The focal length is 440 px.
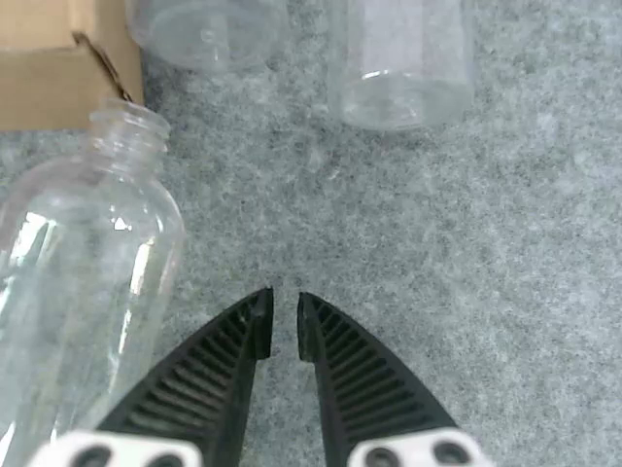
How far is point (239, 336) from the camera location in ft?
0.350

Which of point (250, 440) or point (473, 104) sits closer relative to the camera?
point (250, 440)

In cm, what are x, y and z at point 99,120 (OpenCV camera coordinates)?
(-5.2, -2.7, 10.4)

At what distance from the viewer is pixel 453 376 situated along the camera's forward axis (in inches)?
5.88

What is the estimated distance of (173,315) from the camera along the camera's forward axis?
13.2cm

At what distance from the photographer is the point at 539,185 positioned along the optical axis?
16.2 centimetres

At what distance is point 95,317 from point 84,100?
56mm

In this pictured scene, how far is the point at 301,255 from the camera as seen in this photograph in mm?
142

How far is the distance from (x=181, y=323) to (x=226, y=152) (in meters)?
0.055

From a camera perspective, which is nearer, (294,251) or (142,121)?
(142,121)

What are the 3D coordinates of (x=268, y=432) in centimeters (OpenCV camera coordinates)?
(-1.6, 6.1, 13.6)

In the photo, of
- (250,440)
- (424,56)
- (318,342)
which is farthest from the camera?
(424,56)

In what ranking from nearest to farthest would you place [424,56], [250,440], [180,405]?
[180,405] → [250,440] → [424,56]

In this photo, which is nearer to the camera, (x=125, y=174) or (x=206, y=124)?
(x=125, y=174)

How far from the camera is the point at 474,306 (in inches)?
6.03

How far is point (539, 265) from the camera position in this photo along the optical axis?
0.160 metres

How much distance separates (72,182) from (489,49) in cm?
14.6

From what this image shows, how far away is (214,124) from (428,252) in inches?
3.26

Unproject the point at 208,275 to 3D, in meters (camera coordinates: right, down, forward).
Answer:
(-0.035, 0.013, 0.135)

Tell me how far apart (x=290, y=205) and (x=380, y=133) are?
0.041m

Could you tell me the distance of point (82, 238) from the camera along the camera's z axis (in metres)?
0.099

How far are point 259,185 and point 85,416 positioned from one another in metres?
0.079

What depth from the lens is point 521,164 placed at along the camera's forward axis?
0.162 m
